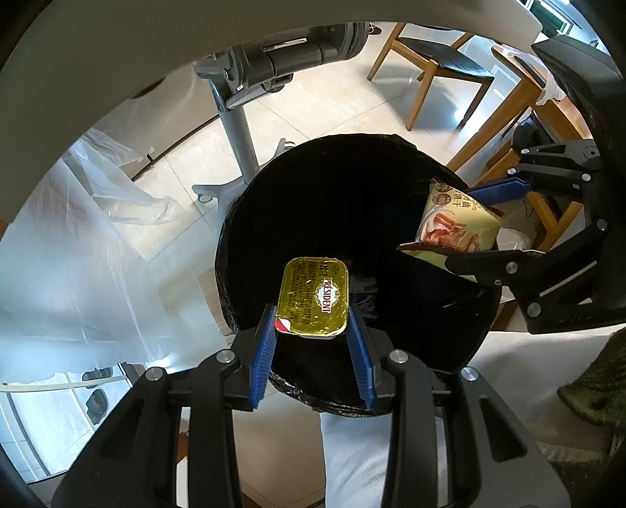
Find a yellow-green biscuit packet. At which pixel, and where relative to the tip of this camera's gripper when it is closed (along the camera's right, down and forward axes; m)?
(457,230), offset (0.084, -0.049, -0.013)

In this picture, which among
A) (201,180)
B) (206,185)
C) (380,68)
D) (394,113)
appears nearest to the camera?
(206,185)

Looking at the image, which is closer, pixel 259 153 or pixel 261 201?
pixel 261 201

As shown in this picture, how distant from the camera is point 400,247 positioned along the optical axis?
0.134 metres

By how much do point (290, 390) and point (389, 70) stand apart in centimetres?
190.6

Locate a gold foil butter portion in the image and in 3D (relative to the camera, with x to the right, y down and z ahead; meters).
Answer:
(313, 296), at (0.002, 0.021, 0.120)

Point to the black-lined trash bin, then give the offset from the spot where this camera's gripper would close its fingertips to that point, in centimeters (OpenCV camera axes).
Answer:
[242,218], offset (-5.3, -6.4, 5.0)

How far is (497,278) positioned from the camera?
0.097 m

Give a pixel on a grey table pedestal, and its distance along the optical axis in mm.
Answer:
(239, 129), 488 mm

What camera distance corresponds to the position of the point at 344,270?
0.421 ft

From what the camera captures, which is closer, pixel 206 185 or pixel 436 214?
pixel 436 214

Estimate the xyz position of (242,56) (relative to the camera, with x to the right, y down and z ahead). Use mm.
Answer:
(-43, -128, 110)

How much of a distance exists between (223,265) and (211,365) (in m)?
0.099

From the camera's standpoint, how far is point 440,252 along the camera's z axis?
0.123m

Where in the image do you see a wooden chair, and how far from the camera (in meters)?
[434, 67], 0.666 meters

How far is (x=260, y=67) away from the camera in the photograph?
12.1 cm

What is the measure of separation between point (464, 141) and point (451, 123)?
0.156m

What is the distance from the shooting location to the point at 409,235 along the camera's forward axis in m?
0.268

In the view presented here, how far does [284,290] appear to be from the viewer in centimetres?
12.3

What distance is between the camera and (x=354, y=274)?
0.362 m

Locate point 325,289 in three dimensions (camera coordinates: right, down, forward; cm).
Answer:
(0.8, 1.7, 12.2)

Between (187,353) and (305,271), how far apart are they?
0.845 metres
